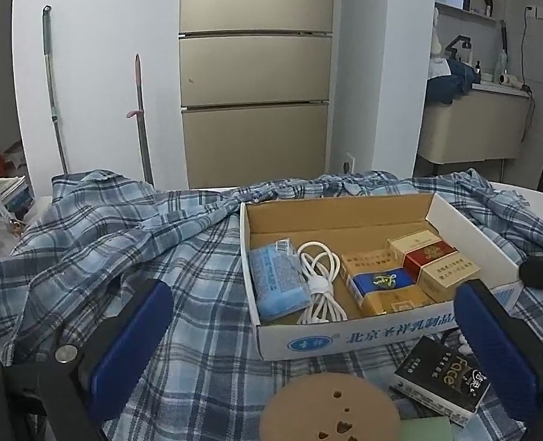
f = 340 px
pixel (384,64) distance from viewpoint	119.4 centimetres
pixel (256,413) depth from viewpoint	19.8 centimetres
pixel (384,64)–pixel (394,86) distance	10.9 centimetres
